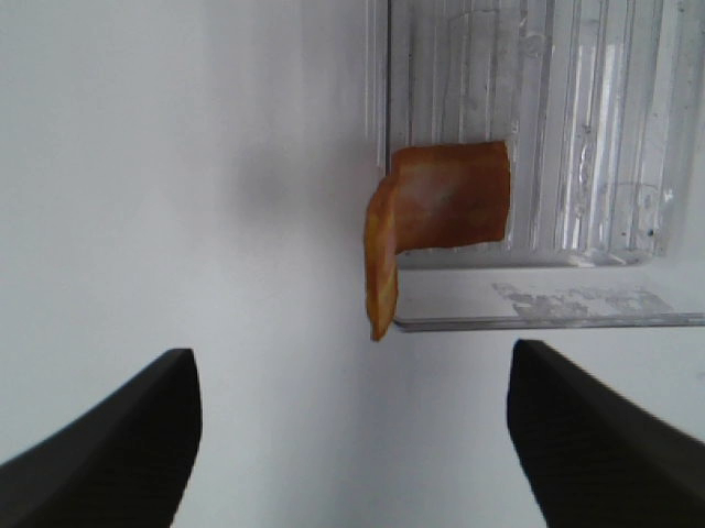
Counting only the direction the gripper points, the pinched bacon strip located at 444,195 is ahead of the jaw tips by 11.6 centimeters.
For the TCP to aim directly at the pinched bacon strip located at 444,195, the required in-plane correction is 4.1 centimeters to the right and 1.0 centimeters up.
